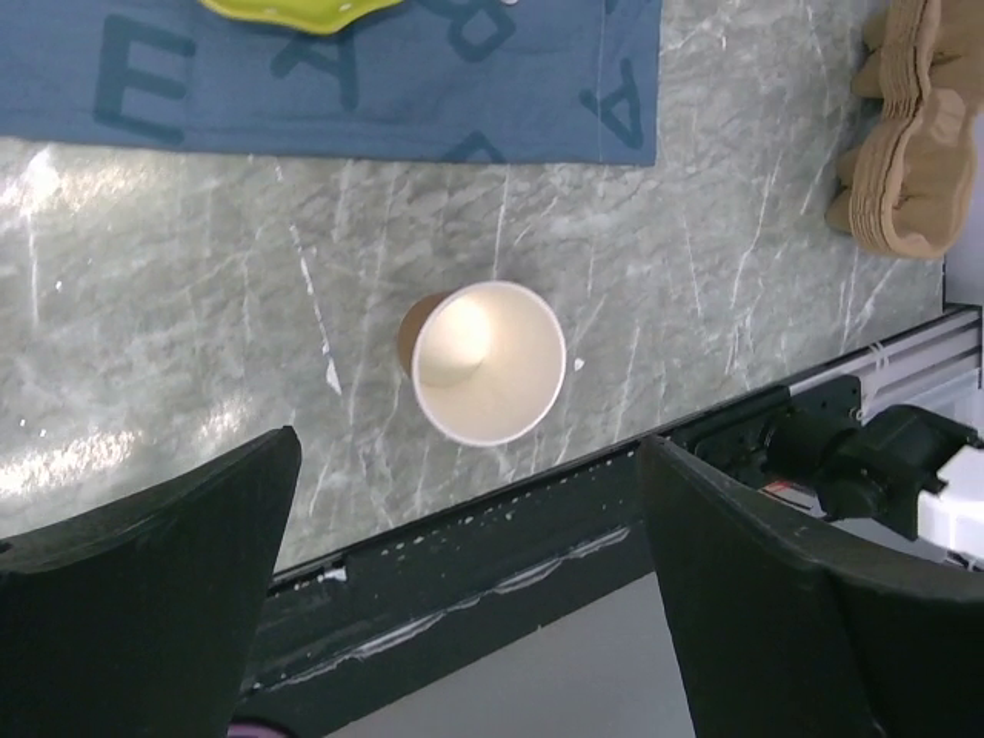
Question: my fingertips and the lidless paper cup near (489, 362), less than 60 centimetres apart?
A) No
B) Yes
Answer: B

